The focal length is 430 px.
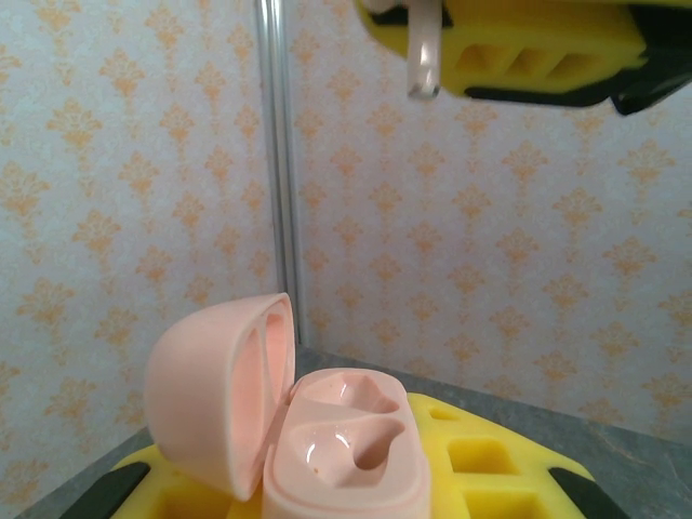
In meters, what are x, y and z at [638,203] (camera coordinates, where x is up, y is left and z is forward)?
(0.073, -0.381, 0.539)

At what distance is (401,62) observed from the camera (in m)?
0.636

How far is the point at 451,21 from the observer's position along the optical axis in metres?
0.083

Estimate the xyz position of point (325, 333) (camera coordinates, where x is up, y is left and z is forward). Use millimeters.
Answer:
(-146, 29, 851)

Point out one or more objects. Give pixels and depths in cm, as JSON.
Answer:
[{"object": "charging case", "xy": [341, 450], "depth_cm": 6.4}]

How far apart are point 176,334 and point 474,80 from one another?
3.41 inches

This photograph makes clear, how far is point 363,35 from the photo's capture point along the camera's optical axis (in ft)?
2.138

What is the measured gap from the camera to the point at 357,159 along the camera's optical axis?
0.713 metres

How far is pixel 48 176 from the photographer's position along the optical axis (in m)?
0.454

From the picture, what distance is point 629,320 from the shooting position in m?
0.579

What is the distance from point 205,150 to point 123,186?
0.487 feet

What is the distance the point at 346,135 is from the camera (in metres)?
0.711

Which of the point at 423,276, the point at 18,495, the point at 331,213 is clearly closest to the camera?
the point at 18,495

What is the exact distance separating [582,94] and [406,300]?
650 mm

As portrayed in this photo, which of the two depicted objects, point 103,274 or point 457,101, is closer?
point 103,274

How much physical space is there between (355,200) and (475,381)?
370 millimetres

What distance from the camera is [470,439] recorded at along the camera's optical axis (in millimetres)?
70

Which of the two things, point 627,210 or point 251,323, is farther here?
point 627,210
